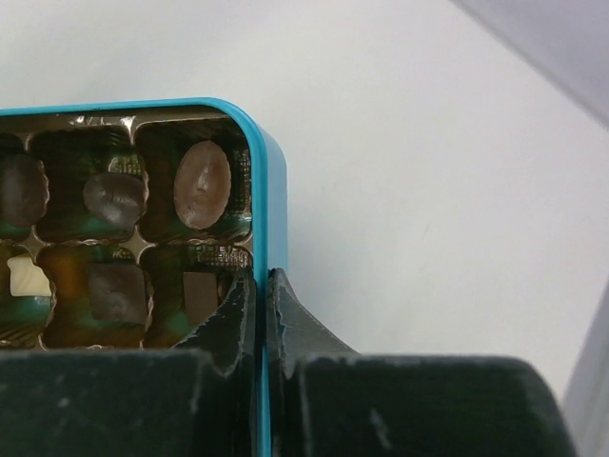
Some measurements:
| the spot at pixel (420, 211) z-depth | 14.3 inches |
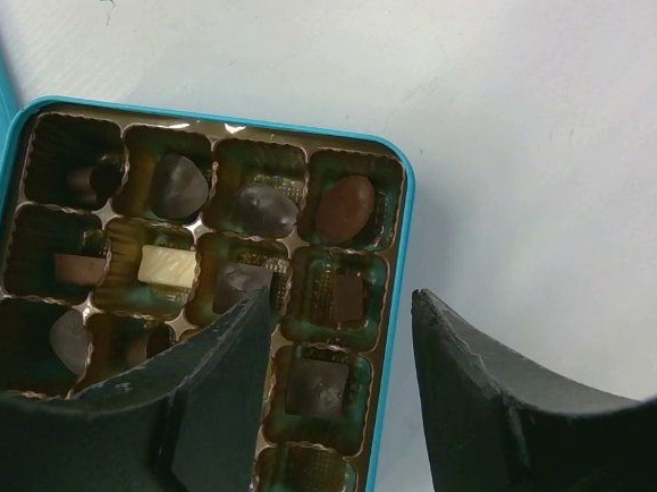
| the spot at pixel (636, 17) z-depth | 10.2 inches |
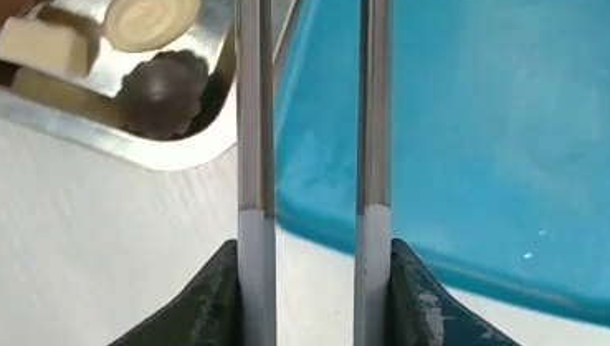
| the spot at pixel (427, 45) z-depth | 10.7 inches |
